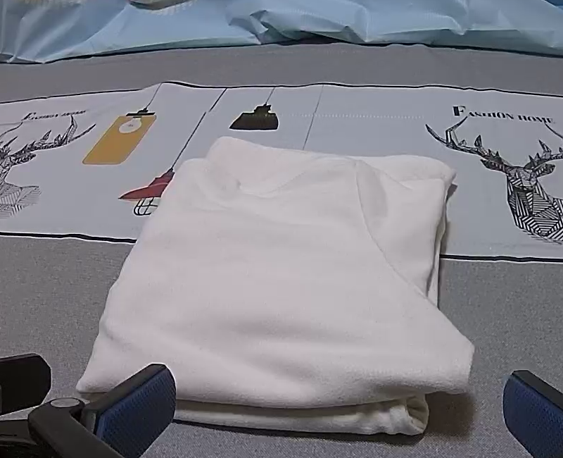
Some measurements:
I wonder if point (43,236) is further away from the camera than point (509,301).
yes
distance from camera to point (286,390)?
It's 29.7 cm away.
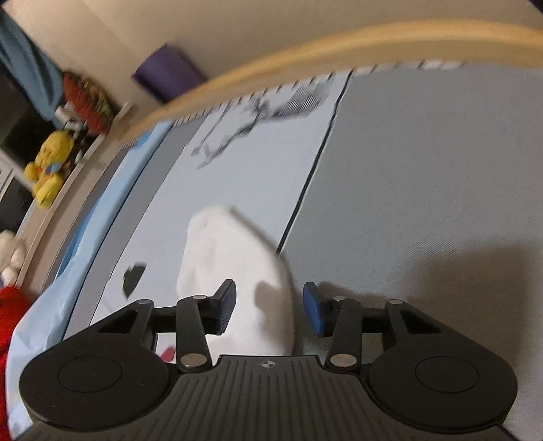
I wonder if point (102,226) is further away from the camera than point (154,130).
no
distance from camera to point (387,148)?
It's 16.7 cm away.
